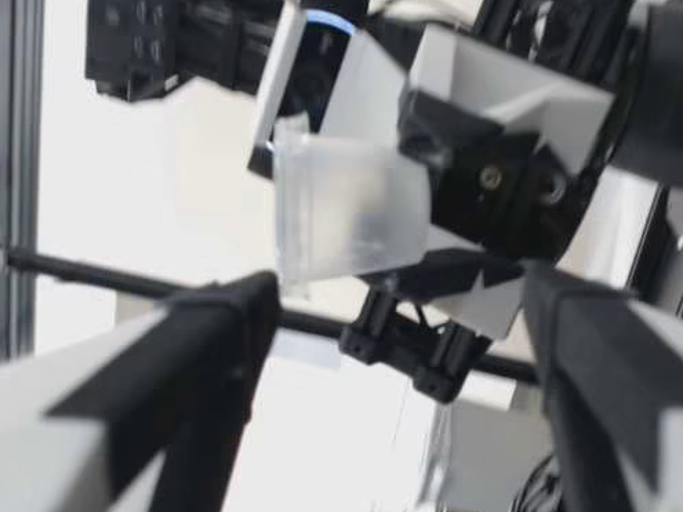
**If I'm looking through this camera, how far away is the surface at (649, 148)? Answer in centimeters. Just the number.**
56.2

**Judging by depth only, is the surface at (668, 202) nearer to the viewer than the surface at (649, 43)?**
No.

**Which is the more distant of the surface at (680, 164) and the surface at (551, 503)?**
surface at (551, 503)

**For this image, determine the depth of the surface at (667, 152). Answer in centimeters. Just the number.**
56.0

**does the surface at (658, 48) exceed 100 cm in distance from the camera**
No.

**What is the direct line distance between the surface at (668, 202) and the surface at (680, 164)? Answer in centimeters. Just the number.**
12.2

